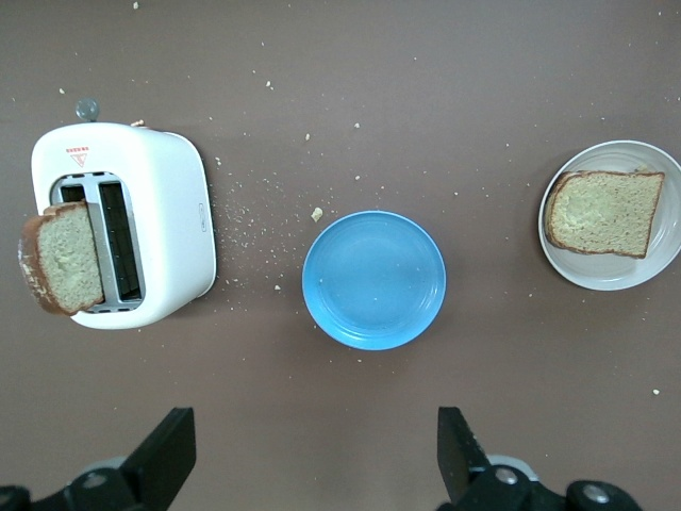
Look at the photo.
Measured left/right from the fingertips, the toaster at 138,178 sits 201 mm left.
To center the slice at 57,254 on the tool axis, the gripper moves 264 mm left and 47 mm up.
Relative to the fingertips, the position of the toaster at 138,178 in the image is higher.
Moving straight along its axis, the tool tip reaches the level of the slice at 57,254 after 231 mm.
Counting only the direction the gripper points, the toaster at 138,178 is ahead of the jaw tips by 269 mm.
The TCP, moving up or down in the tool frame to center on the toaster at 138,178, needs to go 123 mm up.
